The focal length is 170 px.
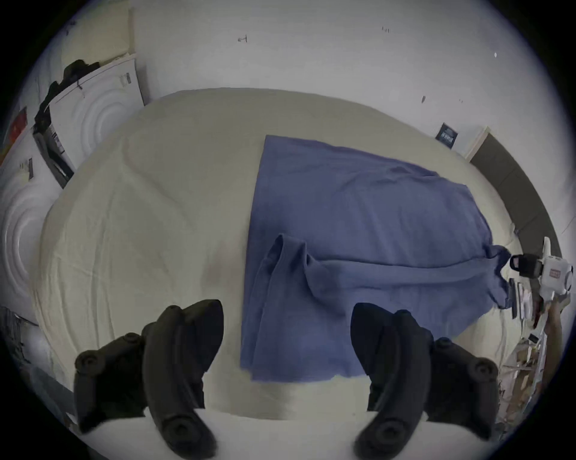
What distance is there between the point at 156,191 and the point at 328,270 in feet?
0.919

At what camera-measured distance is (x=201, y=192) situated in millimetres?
221

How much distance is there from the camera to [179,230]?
0.620ft

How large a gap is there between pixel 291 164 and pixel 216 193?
0.129 meters

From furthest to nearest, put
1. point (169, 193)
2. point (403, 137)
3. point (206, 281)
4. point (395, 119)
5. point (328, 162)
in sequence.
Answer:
1. point (395, 119)
2. point (403, 137)
3. point (328, 162)
4. point (169, 193)
5. point (206, 281)

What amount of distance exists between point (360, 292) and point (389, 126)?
67.6 cm

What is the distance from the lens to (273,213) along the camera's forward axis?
215 millimetres

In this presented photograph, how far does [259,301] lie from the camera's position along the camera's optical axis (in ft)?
0.525

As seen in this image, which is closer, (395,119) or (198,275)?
(198,275)

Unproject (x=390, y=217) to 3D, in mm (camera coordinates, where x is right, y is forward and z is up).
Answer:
(159, 235, 21)

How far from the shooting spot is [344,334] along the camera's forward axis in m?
0.154

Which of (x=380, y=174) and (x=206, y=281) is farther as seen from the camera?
(x=380, y=174)

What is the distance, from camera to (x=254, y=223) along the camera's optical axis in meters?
0.204

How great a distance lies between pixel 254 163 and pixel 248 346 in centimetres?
25.6

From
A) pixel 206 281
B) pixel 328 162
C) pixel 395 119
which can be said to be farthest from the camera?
pixel 395 119

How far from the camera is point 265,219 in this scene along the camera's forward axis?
0.684 ft

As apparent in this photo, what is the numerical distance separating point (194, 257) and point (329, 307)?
161 millimetres

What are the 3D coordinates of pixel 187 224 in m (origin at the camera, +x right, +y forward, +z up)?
(-0.130, 0.195, 0.009)

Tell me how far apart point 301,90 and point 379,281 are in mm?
909

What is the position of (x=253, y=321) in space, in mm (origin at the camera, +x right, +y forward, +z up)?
(-34, 149, -89)

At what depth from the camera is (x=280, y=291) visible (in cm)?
16.7

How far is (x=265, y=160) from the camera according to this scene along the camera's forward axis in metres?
0.266

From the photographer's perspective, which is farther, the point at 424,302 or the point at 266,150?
the point at 266,150
